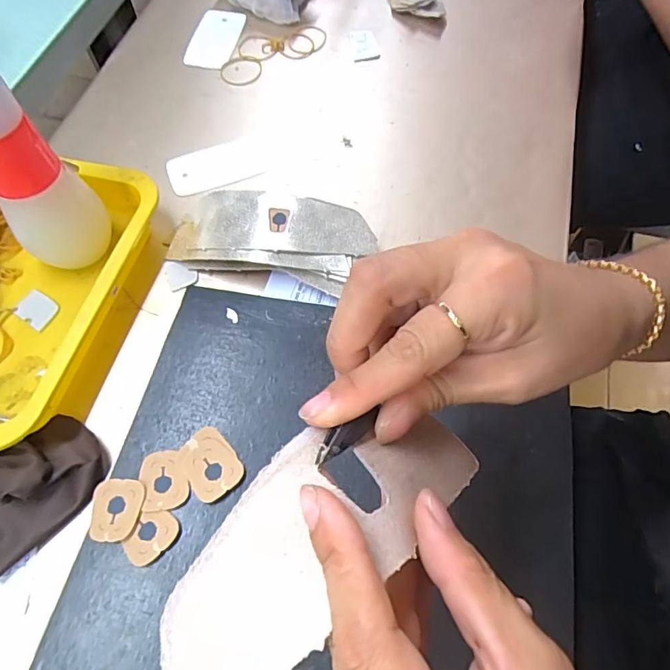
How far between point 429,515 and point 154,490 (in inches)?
8.92

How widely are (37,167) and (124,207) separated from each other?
107mm

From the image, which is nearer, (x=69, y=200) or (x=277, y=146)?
(x=69, y=200)

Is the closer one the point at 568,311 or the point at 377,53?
the point at 568,311

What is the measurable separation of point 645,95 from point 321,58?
41.3 cm

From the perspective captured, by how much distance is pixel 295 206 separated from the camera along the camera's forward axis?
0.412m

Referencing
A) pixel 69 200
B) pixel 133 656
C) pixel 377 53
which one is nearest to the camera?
pixel 133 656

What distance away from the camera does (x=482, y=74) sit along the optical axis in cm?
56.2

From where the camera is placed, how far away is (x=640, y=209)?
0.663 meters

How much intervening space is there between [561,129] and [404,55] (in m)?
0.196

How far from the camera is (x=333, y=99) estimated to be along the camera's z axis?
1.761ft

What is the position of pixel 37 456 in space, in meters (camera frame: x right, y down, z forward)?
(-0.206, 0.084, 0.339)

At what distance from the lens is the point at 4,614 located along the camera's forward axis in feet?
1.024

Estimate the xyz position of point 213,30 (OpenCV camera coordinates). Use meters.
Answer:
(-0.150, -0.376, 0.608)

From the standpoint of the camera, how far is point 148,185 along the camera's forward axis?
422 millimetres

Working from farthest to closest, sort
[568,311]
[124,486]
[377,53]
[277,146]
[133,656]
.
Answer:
[377,53]
[277,146]
[124,486]
[133,656]
[568,311]

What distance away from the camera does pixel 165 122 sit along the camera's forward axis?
0.521m

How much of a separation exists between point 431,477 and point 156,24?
65.4cm

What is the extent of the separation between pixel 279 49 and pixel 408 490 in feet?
1.850

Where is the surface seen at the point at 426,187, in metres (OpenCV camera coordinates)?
(0.089, -0.143, 0.480)

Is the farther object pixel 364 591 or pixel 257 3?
pixel 257 3

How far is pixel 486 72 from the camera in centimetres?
56.4

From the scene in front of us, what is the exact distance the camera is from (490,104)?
1.762 ft
